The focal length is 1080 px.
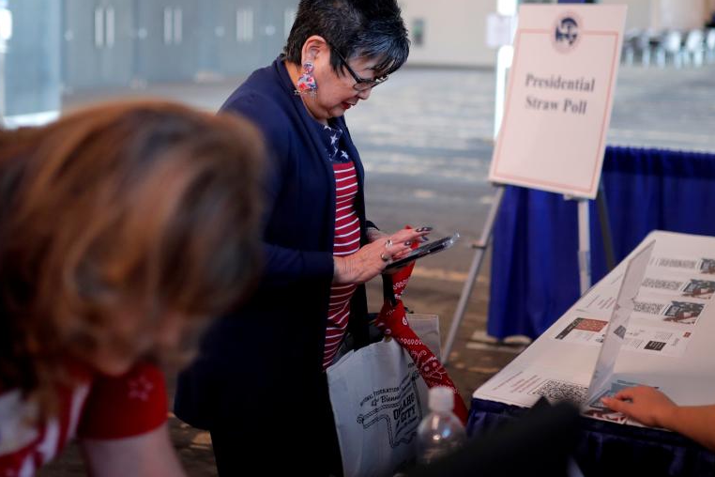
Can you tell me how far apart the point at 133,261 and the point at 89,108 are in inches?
6.7

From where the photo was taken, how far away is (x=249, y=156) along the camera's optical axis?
2.99 feet

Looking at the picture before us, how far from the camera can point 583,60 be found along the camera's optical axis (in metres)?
4.01

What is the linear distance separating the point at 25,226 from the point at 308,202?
1.29 metres

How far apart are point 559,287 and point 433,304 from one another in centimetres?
87

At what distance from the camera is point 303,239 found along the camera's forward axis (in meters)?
2.13

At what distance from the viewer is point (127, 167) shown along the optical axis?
83 centimetres

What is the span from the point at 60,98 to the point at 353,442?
12.3 meters

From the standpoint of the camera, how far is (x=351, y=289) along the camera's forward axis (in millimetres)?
2270

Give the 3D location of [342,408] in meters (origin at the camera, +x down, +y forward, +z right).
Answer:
(0.32, 2.03, -0.03)

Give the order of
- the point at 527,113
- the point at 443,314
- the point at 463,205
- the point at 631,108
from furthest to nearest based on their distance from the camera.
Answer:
the point at 631,108 > the point at 463,205 > the point at 443,314 > the point at 527,113

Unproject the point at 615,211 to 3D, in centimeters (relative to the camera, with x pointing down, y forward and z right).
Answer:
(-11, 456, 109)

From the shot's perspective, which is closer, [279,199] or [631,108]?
[279,199]

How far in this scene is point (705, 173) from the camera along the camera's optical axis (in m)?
4.34

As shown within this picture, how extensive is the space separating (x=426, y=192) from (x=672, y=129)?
4956 millimetres

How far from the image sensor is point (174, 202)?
826mm

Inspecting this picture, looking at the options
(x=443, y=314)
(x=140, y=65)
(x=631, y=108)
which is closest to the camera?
(x=443, y=314)

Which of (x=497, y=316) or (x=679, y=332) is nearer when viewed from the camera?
(x=679, y=332)

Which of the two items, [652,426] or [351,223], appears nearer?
[652,426]

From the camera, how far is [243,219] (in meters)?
0.89

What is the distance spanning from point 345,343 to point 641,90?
1660cm

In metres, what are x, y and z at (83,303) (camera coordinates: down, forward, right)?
(0.05, 0.82, -0.21)

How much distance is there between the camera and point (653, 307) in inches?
100
